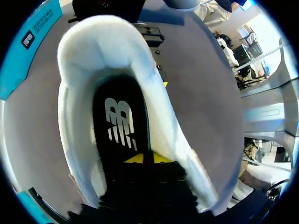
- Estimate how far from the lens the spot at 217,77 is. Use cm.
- It's roughly 19.4 cm from the lens.
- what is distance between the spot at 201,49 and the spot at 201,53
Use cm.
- Roughly 1.7 cm.
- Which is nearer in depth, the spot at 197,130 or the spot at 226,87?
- Looks like the spot at 197,130.
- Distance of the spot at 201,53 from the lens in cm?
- 19.2 cm, roughly.
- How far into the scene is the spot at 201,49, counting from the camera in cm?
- It's 19.5 cm away.
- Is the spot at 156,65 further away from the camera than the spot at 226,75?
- No
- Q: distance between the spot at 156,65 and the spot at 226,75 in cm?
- About 25.2 cm, straight-line.
